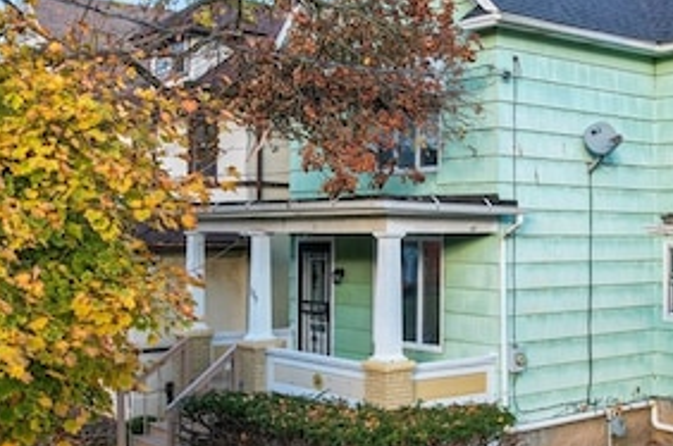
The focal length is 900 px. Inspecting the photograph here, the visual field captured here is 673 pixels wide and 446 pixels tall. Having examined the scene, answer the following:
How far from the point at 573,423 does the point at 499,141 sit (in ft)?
13.8

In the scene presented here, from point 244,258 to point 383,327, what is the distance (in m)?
6.68

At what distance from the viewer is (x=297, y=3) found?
39.6 feet

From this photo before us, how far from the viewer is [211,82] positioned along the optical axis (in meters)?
13.1

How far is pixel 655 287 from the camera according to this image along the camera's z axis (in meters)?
13.6

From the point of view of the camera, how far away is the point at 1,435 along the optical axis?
5.73 metres

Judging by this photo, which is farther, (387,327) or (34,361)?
(387,327)

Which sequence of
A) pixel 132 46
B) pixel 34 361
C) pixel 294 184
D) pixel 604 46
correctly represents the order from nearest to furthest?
pixel 34 361, pixel 132 46, pixel 604 46, pixel 294 184

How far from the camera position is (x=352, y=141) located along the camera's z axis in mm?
11725

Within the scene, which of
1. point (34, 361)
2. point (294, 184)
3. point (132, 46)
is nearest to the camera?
point (34, 361)

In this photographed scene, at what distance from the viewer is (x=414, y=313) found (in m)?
13.4

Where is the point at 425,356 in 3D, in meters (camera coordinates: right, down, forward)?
(1.31, 1.95, 13.04)

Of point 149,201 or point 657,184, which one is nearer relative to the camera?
point 149,201

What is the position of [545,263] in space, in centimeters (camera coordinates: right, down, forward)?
(292, 57, 1244)

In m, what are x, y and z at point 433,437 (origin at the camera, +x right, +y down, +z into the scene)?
(1.04, 2.30, 9.57)

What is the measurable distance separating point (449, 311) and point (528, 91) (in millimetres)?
3221

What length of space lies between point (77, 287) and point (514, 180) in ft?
25.2

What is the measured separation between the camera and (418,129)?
1271 centimetres

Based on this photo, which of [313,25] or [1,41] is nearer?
[1,41]

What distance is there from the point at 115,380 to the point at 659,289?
32.7ft

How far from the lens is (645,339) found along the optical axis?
532 inches

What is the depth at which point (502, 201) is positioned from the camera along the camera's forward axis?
1190 centimetres

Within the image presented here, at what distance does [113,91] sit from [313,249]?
30.1 feet
